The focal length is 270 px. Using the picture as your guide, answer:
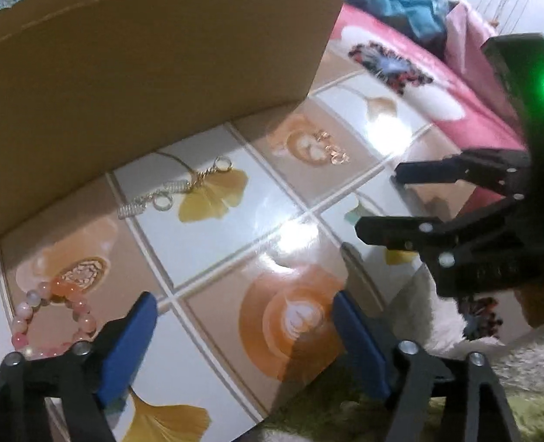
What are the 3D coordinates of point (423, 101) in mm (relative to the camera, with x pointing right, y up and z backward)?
(192, 148, -269)

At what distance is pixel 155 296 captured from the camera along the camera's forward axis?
4.75 inches

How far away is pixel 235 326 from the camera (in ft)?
0.406

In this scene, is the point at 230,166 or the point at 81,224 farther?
the point at 230,166

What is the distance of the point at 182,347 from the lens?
11.2 cm

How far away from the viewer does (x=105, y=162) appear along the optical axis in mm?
141

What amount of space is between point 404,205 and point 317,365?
0.138 metres

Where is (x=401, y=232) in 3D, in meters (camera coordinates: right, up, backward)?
(0.066, -0.005, -0.123)

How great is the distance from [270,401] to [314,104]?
23.2 centimetres

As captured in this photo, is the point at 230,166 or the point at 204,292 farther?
the point at 230,166

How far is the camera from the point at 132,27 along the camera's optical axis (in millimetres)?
84

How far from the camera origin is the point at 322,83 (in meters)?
0.243

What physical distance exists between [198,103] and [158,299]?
0.124 metres

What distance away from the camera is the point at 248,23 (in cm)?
12.3

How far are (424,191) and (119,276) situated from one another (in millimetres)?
235

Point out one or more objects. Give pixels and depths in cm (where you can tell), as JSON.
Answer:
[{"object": "pink bead bracelet", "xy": [48, 319]}, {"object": "box", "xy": [105, 80], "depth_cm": 9.8}, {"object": "patterned tile mat", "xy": [244, 228], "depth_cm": 15.2}]

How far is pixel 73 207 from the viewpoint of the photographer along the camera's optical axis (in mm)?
130

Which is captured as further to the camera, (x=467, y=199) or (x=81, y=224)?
(x=467, y=199)
